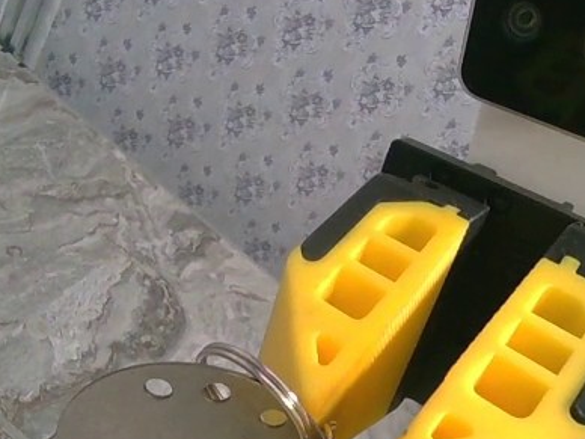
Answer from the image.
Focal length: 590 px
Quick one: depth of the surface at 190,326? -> 56.1 cm
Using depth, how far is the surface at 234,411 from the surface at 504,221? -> 8.5 cm
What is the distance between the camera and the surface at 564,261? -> 12.3 cm
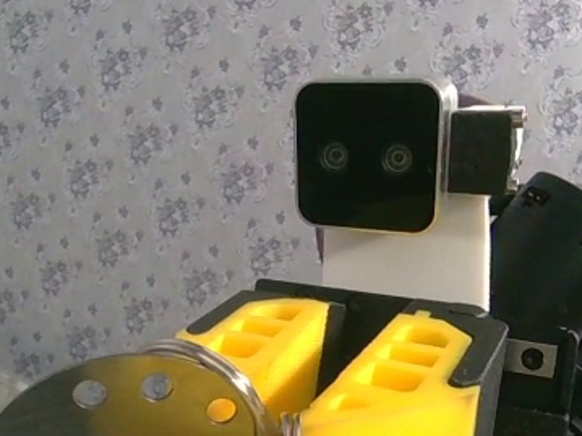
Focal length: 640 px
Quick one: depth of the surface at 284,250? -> 71.4 cm
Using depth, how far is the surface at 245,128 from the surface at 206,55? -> 8.8 cm
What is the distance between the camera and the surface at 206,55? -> 70.3 cm
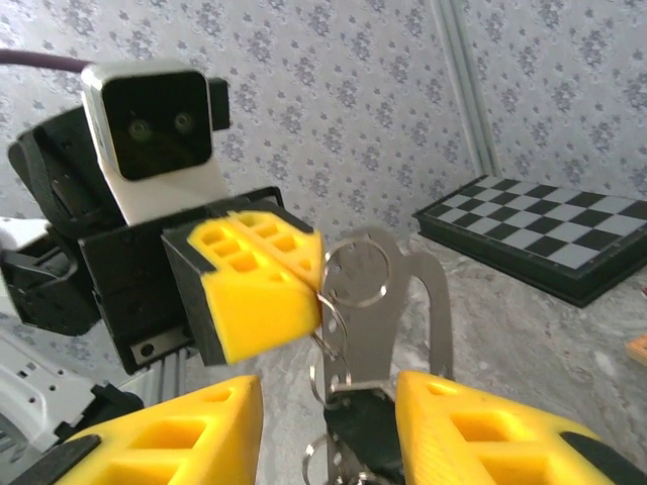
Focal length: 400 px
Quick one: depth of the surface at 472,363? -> 45.2 cm
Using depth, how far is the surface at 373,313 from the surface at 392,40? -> 73.4 cm
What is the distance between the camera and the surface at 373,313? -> 13.0 cm
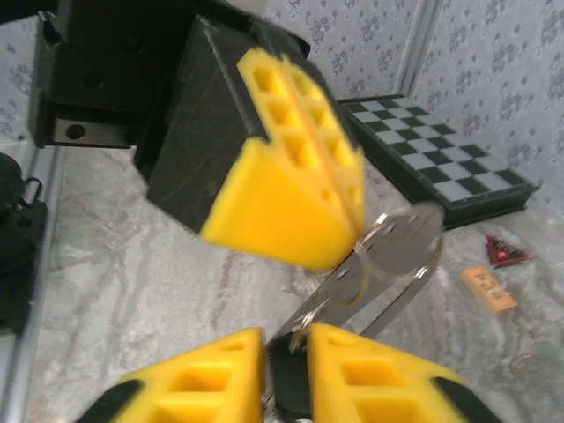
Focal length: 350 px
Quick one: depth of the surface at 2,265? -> 36.1 cm
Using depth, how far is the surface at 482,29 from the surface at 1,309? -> 83.9 cm
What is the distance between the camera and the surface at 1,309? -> 34.8 cm
